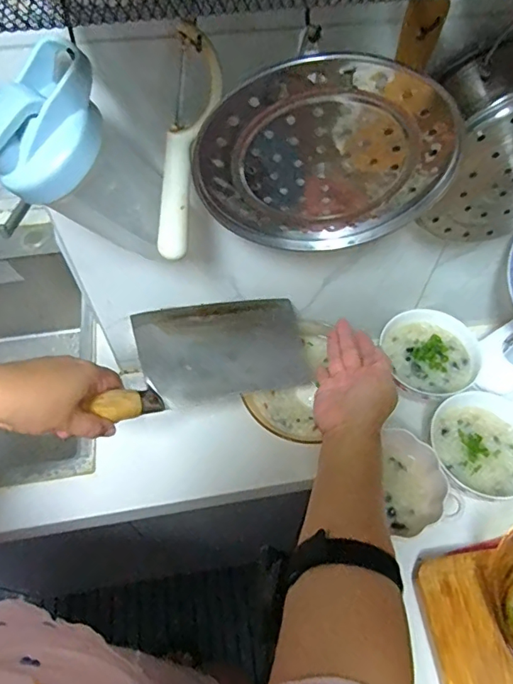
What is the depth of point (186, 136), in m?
0.332
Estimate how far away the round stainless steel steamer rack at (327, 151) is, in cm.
36.7
